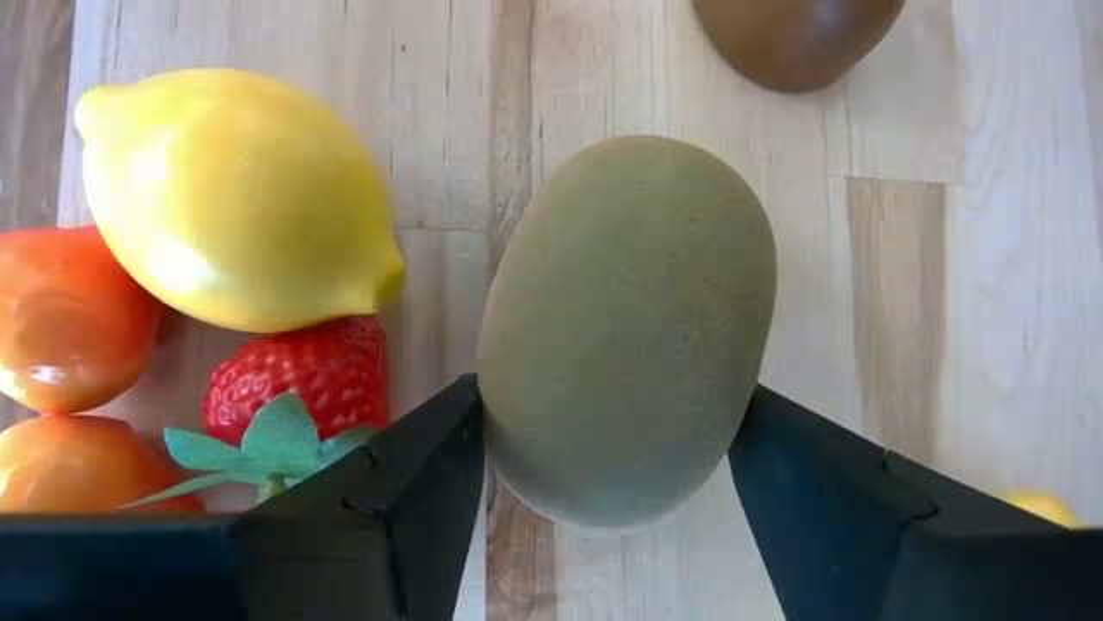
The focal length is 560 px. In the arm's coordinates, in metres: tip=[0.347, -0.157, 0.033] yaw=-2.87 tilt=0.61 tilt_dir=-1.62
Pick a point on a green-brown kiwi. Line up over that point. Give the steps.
Green-brown kiwi: at (629, 328)
Where the gripper would land: (606, 412)
Gap right in the picture ≈ -0.004 m
Gap up in the picture ≈ 0.011 m
Picture right, in the arm's axes = (cos(yaw), sin(yaw)) = (cos(-2.87), sin(-2.87)) = (-0.963, -0.268)
Picture up, in the arm's axes = (-sin(yaw), cos(yaw)) = (0.268, -0.963)
Move = gap right × picture right + gap up × picture up = -0.004 × (-0.963, -0.268) + 0.011 × (0.268, -0.963) = (0.007, -0.010) m
New position = tip + move = (0.347, -0.157) + (0.007, -0.010) = (0.354, -0.167) m
Distance to move = √(0.007² + (-0.010)²) = 0.012 m
Lined up before moving (within 0.02 m)? 0.012 < 0.02, so yes
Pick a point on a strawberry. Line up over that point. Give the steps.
Strawberry: at (295, 388)
Where the gripper would land: (606, 412)
Gap right in the picture ≈ -0.055 m
Gap up in the picture ≈ 0.003 m
Picture right, in the arm's axes = (cos(yaw), sin(yaw)) = (cos(-2.87), sin(-2.87)) = (-0.963, -0.268)
Picture up, in the arm's axes = (-sin(yaw), cos(yaw)) = (0.268, -0.963)
Move = gap right × picture right + gap up × picture up = -0.055 × (-0.963, -0.268) + 0.003 × (0.268, -0.963) = (0.054, 0.012) m
New position = tip + move = (0.347, -0.157) + (0.054, 0.012) = (0.401, -0.145) m
Distance to move = √(0.054² + 0.012²) = 0.055 m
Lined up before moving (within 0.02 m)? 0.055 ≥ 0.02, so no
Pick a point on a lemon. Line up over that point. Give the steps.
Lemon: at (233, 199)
Where the gripper would land: (606, 412)
Gap right in the picture ≈ -0.064 m
Gap up in the picture ≈ 0.029 m
Picture right, in the arm's axes = (cos(yaw), sin(yaw)) = (cos(-2.87), sin(-2.87)) = (-0.963, -0.268)
Picture up, in the arm's axes = (-sin(yaw), cos(yaw)) = (0.268, -0.963)
Move = gap right × picture right + gap up × picture up = -0.064 × (-0.963, -0.268) + 0.029 × (0.268, -0.963) = (0.069, -0.011) m
New position = tip + move = (0.347, -0.157) + (0.069, -0.011) = (0.416, -0.168) m
Distance to move = √(0.069² + (-0.011)²) = 0.070 m
Lined up before moving (within 0.02 m)? 0.070 ≥ 0.02, so no
